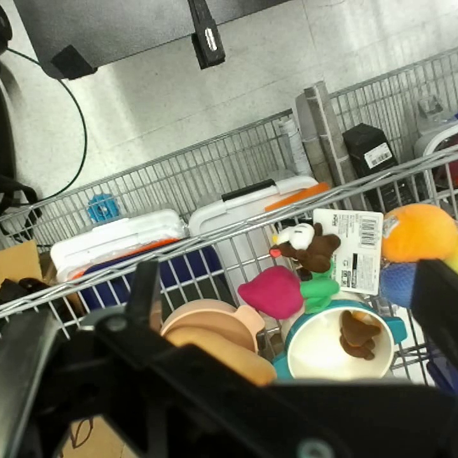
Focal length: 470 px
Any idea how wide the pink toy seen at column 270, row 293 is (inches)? ~2.5 inches
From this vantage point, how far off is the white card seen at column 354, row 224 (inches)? ~20.8 inches
